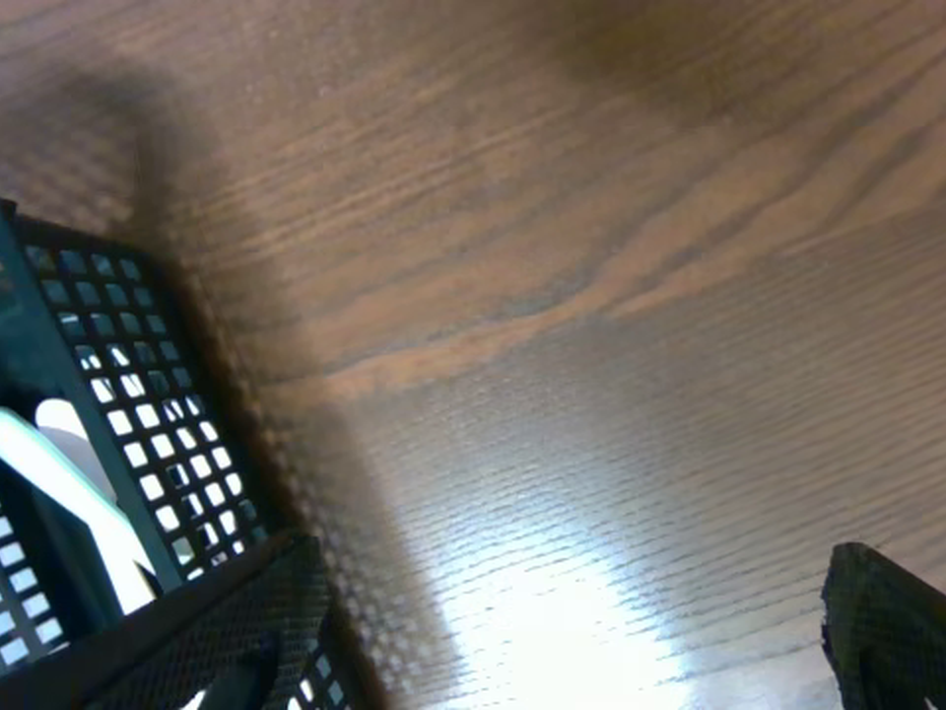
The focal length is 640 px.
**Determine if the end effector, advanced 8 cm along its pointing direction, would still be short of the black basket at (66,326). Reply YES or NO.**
YES

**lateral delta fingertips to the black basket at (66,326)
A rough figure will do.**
17 cm to the left

